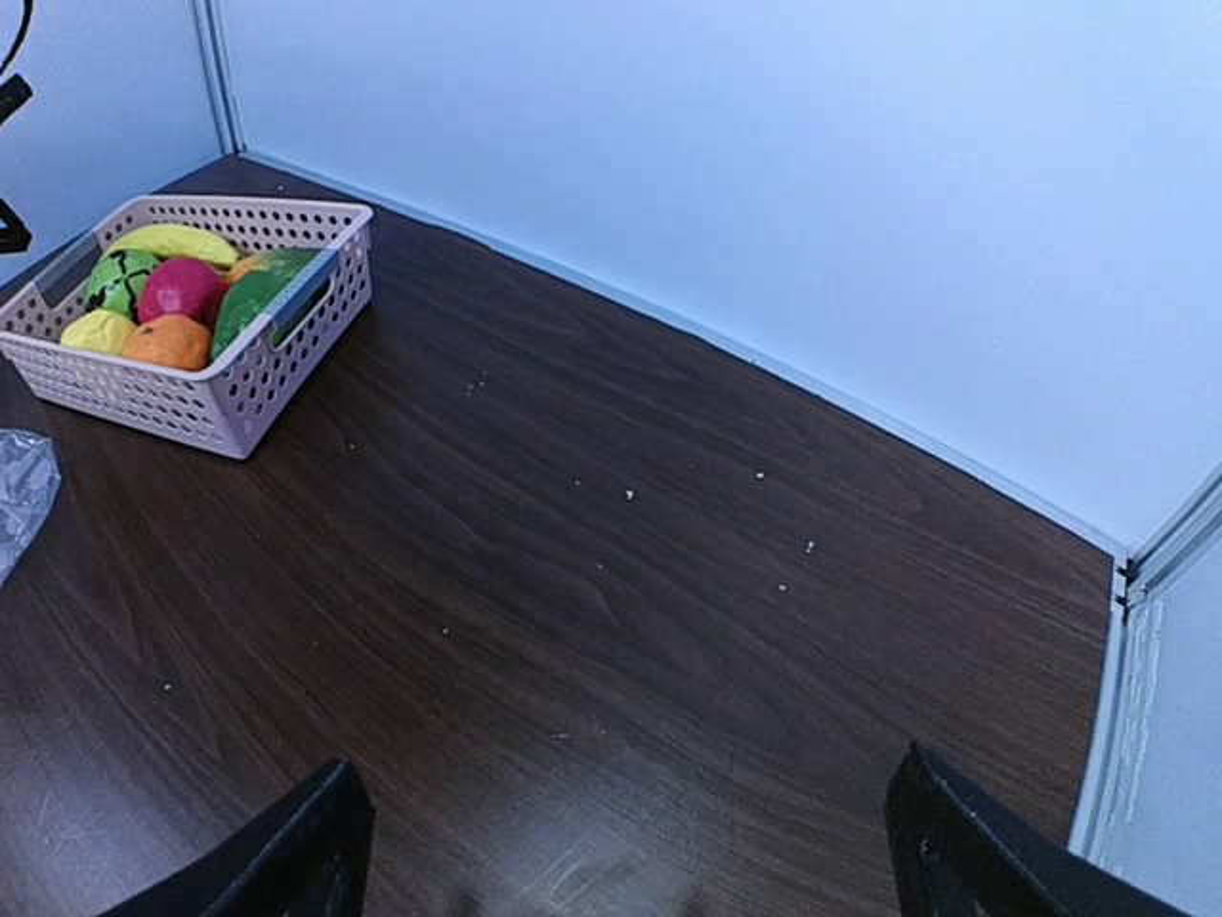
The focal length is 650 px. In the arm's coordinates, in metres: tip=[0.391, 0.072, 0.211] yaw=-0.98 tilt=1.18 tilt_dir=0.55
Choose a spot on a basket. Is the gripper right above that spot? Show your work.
Basket: pixel (218, 409)
Going straight down, the gripper lands at: (587, 898)
Error right in the picture ≈ -0.232 m
Error up in the picture ≈ 0.228 m
Picture right, in the arm's axes = (cos(yaw), sin(yaw)) = (cos(-0.98), sin(-0.98)) = (0.557, -0.830)
Picture up, in the arm's axes = (-sin(yaw), cos(yaw)) = (0.830, 0.557)
Move = error right · picture right + error up · picture up = -0.232 · (0.557, -0.830) + 0.228 · (0.830, 0.557) = (0.060, 0.320) m
New position = tip + move = (0.391, 0.072) + (0.060, 0.320) = (0.451, 0.392) m
Distance to move = √(0.060² + 0.320²) = 0.326 m
Lined up (within 0.02 m)? 0.326 ≥ 0.02, so no
